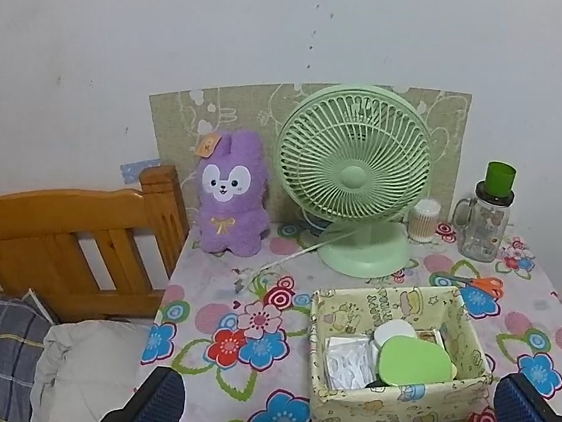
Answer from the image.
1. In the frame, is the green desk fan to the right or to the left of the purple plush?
right
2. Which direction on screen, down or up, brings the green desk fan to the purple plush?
down
